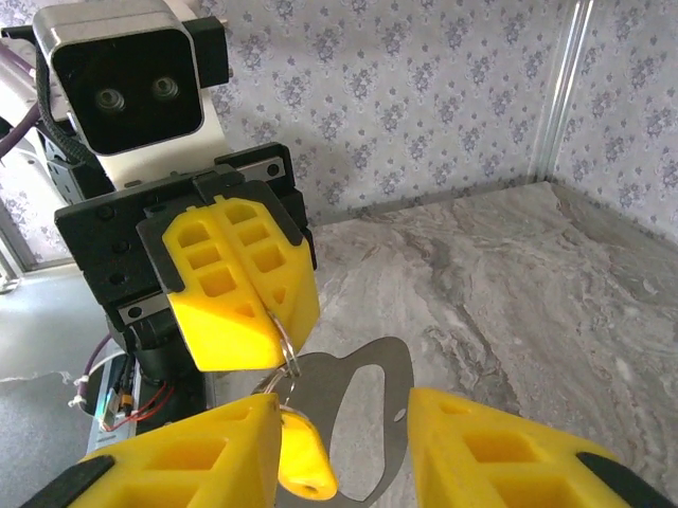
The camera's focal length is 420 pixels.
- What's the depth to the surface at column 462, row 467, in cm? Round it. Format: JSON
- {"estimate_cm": 6}
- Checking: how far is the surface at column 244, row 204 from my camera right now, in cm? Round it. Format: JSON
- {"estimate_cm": 16}
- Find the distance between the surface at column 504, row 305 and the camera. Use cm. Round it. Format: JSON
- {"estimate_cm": 56}
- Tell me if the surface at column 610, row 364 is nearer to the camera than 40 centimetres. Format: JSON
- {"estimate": false}
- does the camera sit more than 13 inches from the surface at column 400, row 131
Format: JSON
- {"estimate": true}
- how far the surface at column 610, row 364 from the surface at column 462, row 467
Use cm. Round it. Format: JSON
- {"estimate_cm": 52}
